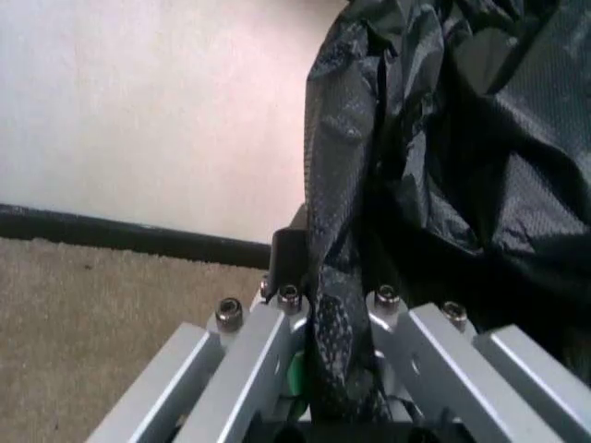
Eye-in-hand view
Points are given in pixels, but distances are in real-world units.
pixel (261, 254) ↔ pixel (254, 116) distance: 24cm
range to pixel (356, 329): 9cm
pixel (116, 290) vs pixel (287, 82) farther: pixel (116, 290)
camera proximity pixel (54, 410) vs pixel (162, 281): pixel (54, 410)
